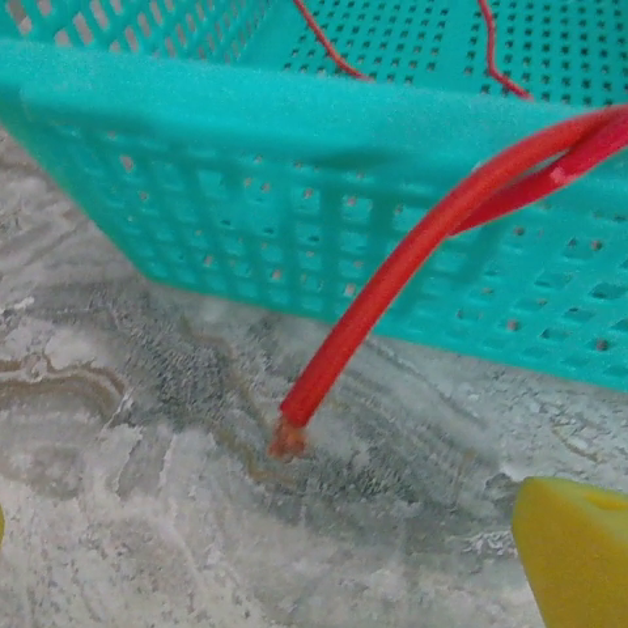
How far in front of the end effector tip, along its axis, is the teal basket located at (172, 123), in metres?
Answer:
0.017 m
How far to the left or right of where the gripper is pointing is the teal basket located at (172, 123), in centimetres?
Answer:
left: 1.3 cm
